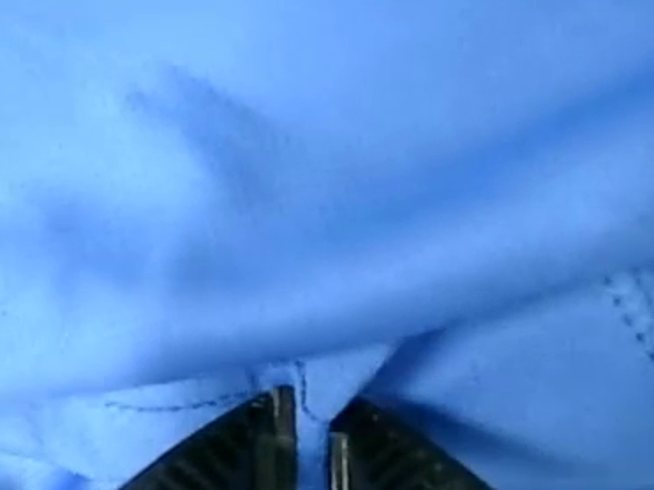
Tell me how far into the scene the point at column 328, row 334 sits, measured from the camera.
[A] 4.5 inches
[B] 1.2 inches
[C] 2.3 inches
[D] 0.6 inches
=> A
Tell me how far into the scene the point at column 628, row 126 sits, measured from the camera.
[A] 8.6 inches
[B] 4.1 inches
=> B
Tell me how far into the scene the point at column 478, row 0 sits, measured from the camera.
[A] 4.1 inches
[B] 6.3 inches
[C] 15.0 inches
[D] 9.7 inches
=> A
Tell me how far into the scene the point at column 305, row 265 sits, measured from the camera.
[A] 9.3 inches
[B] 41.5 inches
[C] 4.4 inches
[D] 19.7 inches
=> C
